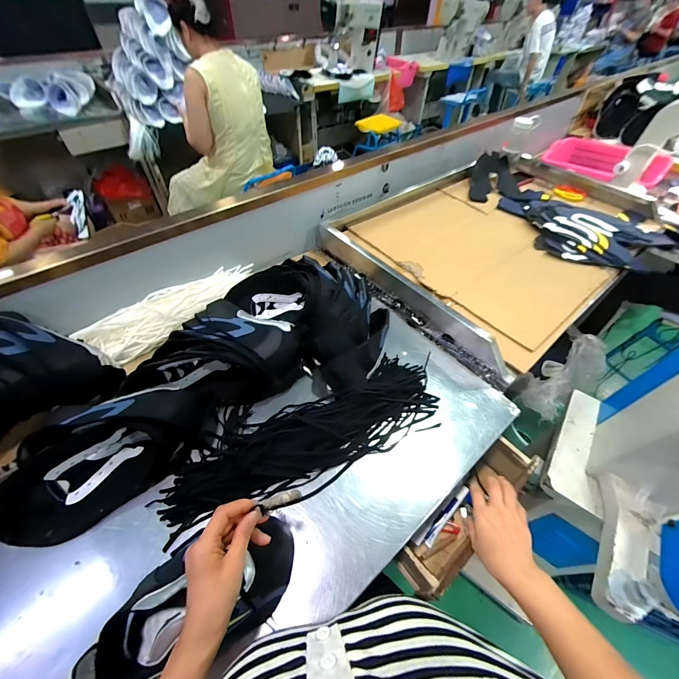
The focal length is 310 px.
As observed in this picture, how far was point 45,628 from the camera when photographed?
1.335ft

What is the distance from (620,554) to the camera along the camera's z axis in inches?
20.61

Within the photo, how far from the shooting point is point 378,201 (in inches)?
42.34

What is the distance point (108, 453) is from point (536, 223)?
1.25m

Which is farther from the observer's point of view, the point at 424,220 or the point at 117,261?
the point at 424,220

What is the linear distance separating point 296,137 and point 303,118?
5.27 inches

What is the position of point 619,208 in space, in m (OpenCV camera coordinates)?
(0.977, -0.457, 1.071)

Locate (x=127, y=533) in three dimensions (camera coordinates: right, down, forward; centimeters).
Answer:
(-32.7, 30.0, 47.4)

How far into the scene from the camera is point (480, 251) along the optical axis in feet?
3.06

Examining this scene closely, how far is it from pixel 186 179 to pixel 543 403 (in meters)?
2.12

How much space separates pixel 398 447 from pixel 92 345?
63.0cm

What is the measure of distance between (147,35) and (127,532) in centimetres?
273.3

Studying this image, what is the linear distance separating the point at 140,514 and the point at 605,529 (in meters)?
0.82

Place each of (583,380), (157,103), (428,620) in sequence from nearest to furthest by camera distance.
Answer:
(428,620) → (583,380) → (157,103)

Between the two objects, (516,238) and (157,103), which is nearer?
(516,238)

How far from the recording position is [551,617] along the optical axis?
1.160 ft

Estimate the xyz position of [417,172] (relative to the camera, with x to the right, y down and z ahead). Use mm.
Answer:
(280, -605, 1110)

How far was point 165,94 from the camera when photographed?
1941 millimetres

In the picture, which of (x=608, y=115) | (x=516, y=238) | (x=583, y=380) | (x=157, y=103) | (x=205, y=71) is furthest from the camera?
(x=157, y=103)

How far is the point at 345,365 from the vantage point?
58.9 cm

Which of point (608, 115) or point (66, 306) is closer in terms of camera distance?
point (66, 306)

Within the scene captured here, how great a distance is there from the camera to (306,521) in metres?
0.48

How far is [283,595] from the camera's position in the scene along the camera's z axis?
0.42 metres
